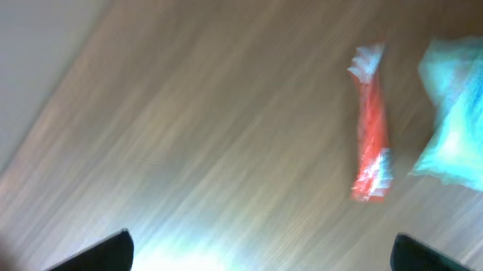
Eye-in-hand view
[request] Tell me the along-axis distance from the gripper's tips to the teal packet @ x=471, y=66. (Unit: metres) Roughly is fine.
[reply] Roughly 0.18m.
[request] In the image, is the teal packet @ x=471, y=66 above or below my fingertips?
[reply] The teal packet @ x=471, y=66 appears above the fingertips in the image.
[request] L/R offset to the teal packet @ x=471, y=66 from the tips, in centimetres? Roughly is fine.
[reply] Probably 19cm right.
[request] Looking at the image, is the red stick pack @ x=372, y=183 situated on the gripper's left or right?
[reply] Right for the red stick pack @ x=372, y=183.
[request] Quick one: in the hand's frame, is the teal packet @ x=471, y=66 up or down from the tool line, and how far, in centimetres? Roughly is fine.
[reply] For the arm to point straight at the teal packet @ x=471, y=66, its up/down shift in the end effector's frame is 4cm up.
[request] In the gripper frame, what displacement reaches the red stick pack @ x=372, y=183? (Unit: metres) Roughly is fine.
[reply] It's 0.11m right, 0.07m down and 0.16m forward in the gripper's frame.
